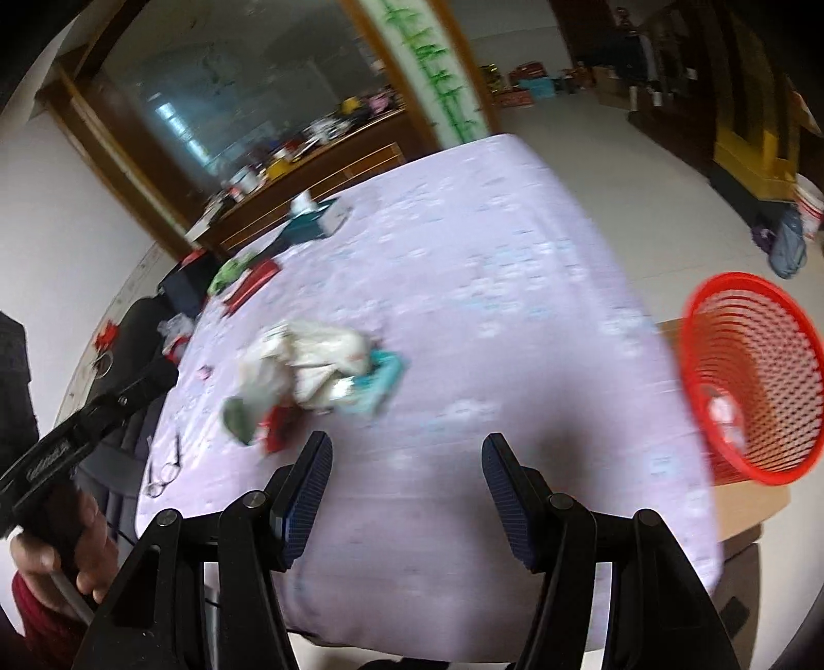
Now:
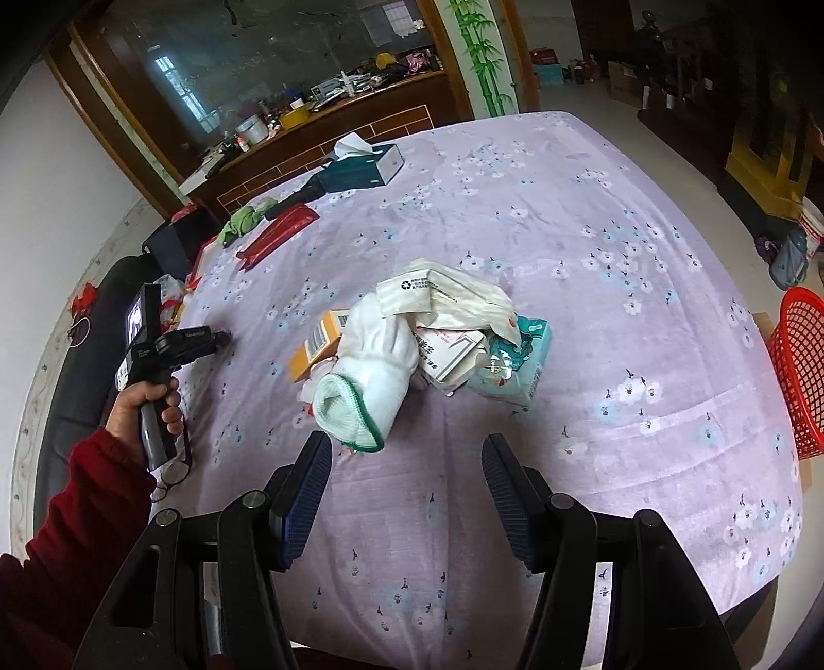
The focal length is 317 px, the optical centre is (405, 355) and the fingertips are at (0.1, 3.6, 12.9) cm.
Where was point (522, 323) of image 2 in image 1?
[376, 356]
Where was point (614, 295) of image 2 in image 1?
[472, 321]
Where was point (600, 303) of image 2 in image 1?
[457, 330]
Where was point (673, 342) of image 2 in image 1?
[519, 361]
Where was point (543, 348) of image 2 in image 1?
[388, 375]
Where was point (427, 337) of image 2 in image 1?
[298, 372]
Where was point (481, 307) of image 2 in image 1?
[329, 348]
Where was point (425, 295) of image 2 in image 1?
[282, 343]
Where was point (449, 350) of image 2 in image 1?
[311, 381]
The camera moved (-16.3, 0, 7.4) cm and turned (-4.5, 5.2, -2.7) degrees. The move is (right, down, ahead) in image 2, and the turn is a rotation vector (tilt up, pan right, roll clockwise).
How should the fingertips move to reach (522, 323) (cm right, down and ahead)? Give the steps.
Same point in image 1: (376, 356)
Lens distortion: small
Corrected for the turn = (376, 356) rotated by (4.5, -5.2, 2.7) degrees = (347, 329)
Shift in x = 347 − 522 = -175 px
Pixels from centre = 347 − 405 = -58 px
Depth = (focal length × move right − pixels from centre × move ahead) / shift = (317 × (-16.3) − (-58) × 7.4) / (-175) = (-5167.1 − (-429.2)) / (-175) = -4737.9 / (-175) = 27.1 cm
Right of the camera ≈ 10.5 cm
Down from the camera ≈ -2.9 cm
Offset = (right, down, depth) − fingertips = (10.5, -2.9, 27.1) − (0.1, 3.6, 12.9) = (10.4, -6.5, 14.2) cm
Would the fingertips close on that exact spot? no
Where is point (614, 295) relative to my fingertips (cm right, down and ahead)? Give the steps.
Same point in image 1: (472, 321)
Lens distortion: too large to triangulate
Estimated depth ≈ 26.2 cm
Right of the camera ≈ 20.7 cm
Down from the camera ≈ -6.1 cm
Offset = (right, down, depth) − fingertips = (20.7, -6.1, 26.2) − (0.1, 3.6, 12.9) = (20.6, -9.7, 13.3) cm
Would the fingertips close on that exact spot? no
